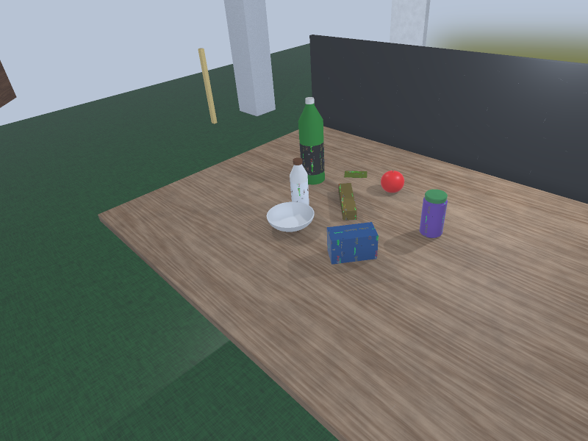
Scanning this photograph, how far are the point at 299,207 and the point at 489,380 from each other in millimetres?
749

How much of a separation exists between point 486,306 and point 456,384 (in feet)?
0.802

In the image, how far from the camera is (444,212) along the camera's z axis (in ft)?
3.806

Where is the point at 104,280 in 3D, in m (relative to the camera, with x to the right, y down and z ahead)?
(-0.979, 0.309, 2.105)

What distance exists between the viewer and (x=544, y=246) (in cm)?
114.3

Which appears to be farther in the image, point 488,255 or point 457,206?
point 457,206

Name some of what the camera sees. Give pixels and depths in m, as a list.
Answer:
- box (352, 242): 1.106 m
- card (355, 174): 1.573 m
- bottle (312, 142): 1.437 m
- bowl (290, 216): 1.351 m

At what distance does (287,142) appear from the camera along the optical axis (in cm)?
188.3

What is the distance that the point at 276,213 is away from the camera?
134.5 cm

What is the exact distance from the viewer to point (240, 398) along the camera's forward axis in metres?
1.497

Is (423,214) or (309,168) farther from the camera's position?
(309,168)

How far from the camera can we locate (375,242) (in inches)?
43.84

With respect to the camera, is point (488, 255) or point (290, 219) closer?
point (488, 255)

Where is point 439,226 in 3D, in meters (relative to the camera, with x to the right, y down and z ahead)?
(0.422, 0.016, 1.181)

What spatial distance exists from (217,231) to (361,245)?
47.9 centimetres

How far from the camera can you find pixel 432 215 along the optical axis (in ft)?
3.809

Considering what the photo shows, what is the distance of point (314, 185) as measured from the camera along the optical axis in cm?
152.3

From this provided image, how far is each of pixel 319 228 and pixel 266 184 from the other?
14.46 inches
